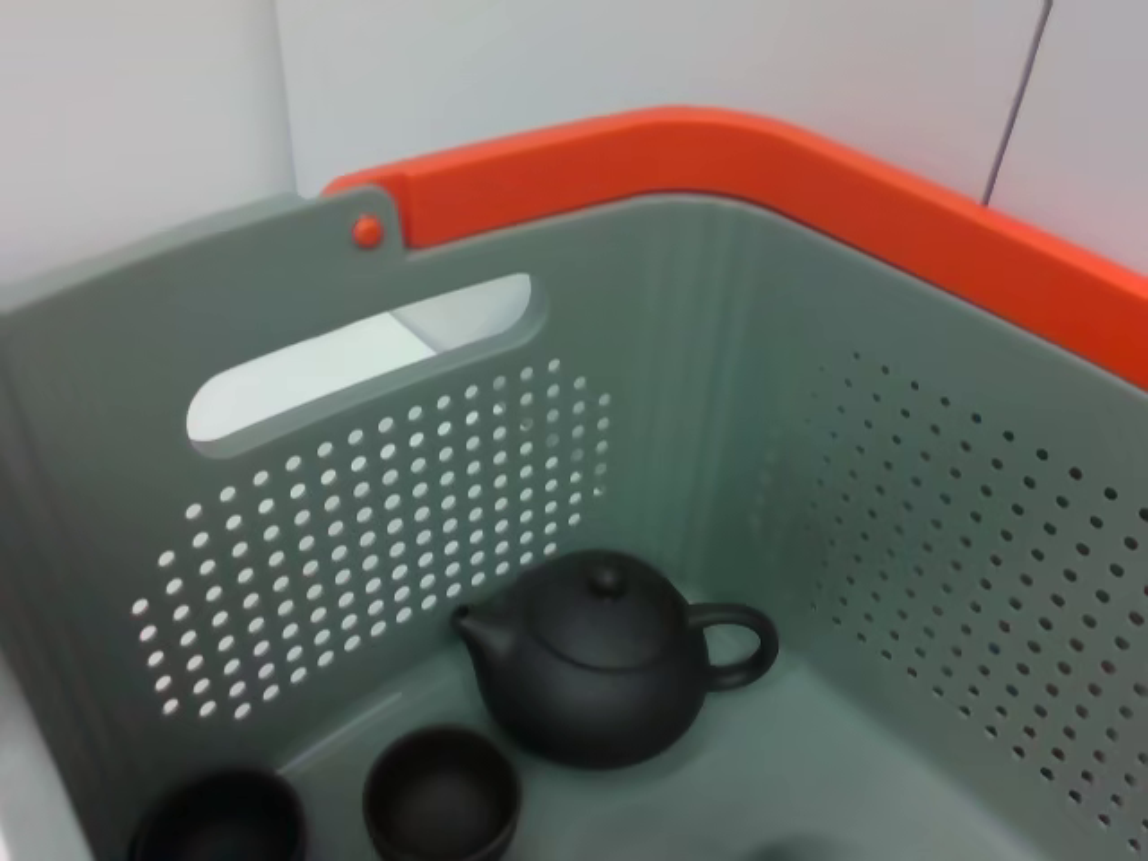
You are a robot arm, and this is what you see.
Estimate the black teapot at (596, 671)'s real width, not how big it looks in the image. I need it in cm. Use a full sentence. Width-wise, the black teapot at (596, 671) comes in at 8.0 cm.
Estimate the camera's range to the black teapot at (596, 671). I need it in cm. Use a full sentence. Looking through the camera, the black teapot at (596, 671) is about 34.9 cm away.
